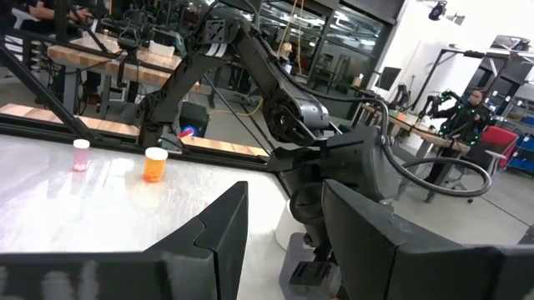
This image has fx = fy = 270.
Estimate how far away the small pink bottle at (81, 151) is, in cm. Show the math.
Actual size ≈ 6.5 cm
Opposite edges: (81, 139), (81, 171)
Apparent size = 171 - 139 = 32 px
Depth = focal length * actual size / apparent size = 270 * 6.5 / 32 = 54.8 cm
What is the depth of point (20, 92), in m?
2.435
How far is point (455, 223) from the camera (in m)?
3.057
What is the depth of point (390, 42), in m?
5.354
